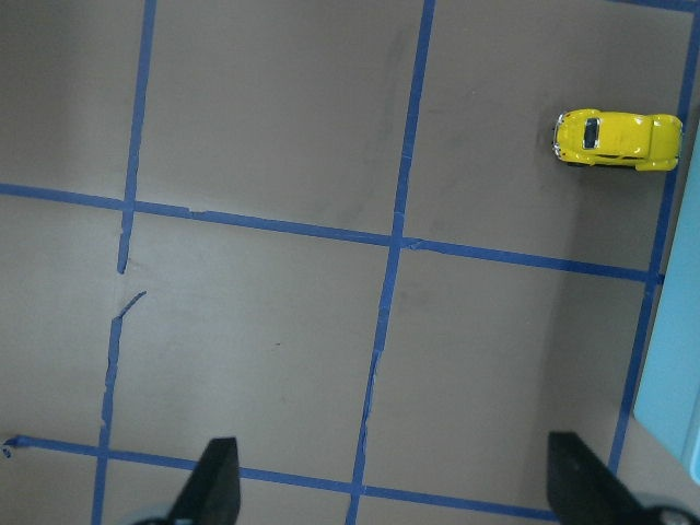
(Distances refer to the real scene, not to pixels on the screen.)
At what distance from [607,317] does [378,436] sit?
0.24m

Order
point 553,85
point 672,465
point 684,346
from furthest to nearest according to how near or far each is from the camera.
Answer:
point 672,465, point 553,85, point 684,346

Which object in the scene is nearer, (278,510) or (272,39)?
(272,39)

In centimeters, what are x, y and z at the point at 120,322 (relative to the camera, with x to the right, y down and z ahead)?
(-21.6, 5.6, 47.5)

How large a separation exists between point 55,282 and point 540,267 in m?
0.45

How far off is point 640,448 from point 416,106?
38.4 cm

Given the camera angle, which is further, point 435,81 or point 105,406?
point 105,406

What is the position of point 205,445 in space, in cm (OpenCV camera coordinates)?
(-14.1, 17.5, 48.6)

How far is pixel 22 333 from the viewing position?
47.8cm

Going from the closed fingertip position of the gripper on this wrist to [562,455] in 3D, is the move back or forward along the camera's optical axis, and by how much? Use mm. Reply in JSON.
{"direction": "back", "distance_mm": 25}

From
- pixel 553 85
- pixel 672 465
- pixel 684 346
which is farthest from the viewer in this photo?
pixel 672 465

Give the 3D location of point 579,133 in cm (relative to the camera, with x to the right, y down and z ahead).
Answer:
(19.1, -10.9, 42.9)

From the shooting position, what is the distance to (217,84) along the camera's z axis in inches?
17.82

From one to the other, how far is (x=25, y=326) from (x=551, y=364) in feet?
1.62

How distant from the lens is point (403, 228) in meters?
0.46

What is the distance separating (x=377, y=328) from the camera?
0.47m

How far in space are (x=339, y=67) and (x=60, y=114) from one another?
0.836ft

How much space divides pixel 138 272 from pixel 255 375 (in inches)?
5.68

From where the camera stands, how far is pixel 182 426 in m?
0.48

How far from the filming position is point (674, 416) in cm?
40.8

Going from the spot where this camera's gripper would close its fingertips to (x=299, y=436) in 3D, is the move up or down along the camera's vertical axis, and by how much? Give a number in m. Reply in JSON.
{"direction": "down", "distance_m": 0.108}

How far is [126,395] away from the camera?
18.99 inches

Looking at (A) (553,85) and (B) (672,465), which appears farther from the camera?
(B) (672,465)

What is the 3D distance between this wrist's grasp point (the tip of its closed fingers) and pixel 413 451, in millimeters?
349

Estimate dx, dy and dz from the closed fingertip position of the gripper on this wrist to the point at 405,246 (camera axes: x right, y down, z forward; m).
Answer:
(0.037, -0.072, 0.304)

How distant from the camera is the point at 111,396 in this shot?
19.00 inches

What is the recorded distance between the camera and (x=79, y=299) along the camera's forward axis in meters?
0.47
